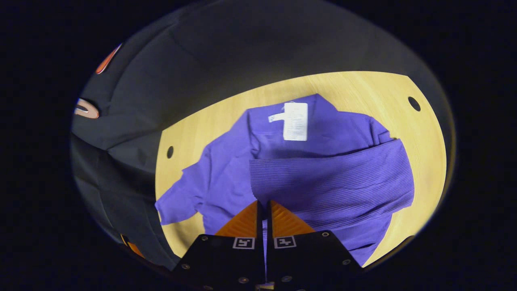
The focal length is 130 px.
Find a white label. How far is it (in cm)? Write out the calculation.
Pixel: (295, 121)
Edge pixels: (284, 121), (307, 122)
Apparent size = √((307 − 284)² + (122 − 121)²) = 23 px
Physical size ≈ 4.6 cm
Distance from the camera = focal length × physical size ÷ apparent size = 130 × 4.6 ÷ 23 = 26.0 cm
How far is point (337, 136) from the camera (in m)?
0.20
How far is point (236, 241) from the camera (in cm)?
6.1
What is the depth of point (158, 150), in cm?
47.5
